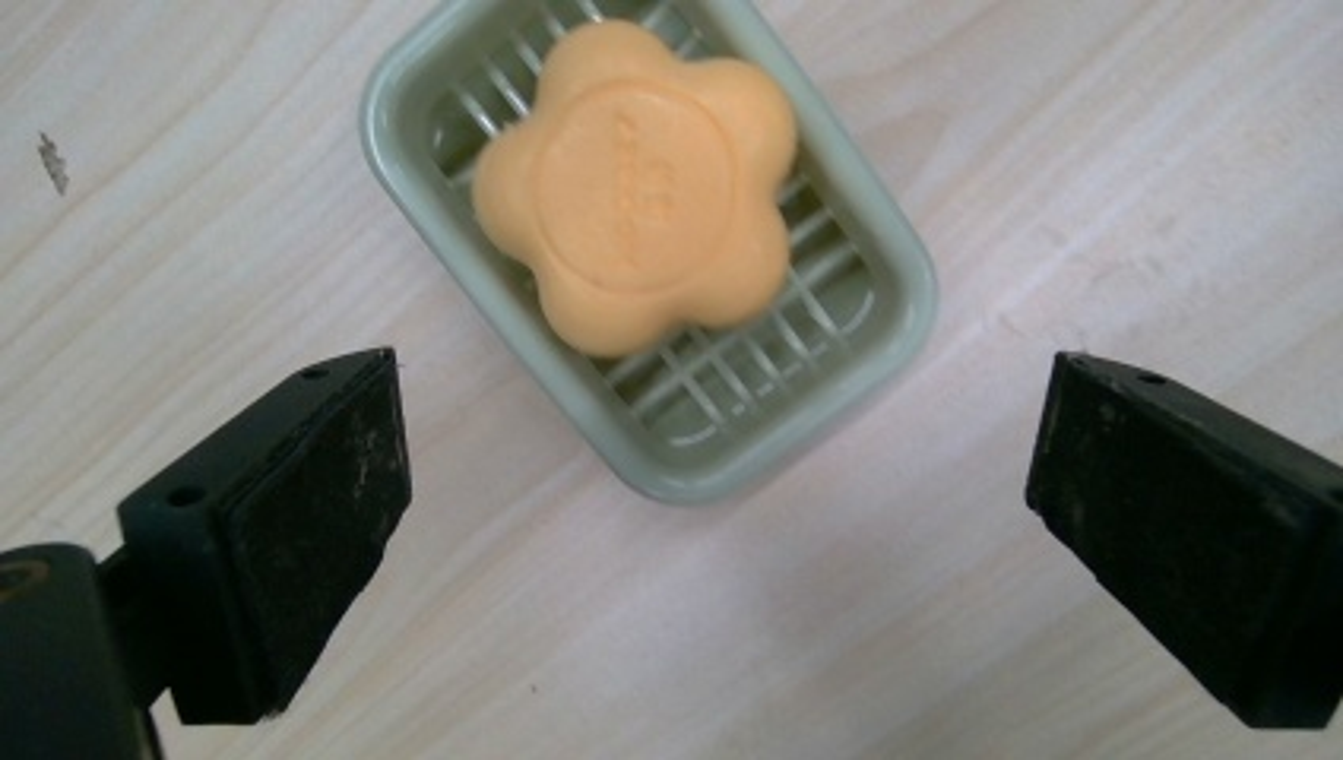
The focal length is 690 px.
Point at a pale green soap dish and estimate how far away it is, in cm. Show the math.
Position in the image: (698, 413)
Edges: (494, 328), (805, 82)
Span in pixels = sqrt((805 - 494)**2 + (328 - 82)**2) = 397 px
Physical span ~ 8.8 cm
Distance from the camera = focal length * physical span / span in pixels = 690 * 8.8 / 397 = 15.3 cm
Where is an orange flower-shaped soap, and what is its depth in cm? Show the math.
Position in the image: (628, 185)
Edges: (477, 181), (774, 197)
Span in pixels = sqrt((774 - 477)**2 + (197 - 181)**2) = 297 px
Physical span ~ 5.8 cm
Distance from the camera = focal length * physical span / span in pixels = 690 * 5.8 / 297 = 13.5 cm
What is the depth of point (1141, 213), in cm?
17.4
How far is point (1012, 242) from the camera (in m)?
0.176
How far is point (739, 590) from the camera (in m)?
0.197
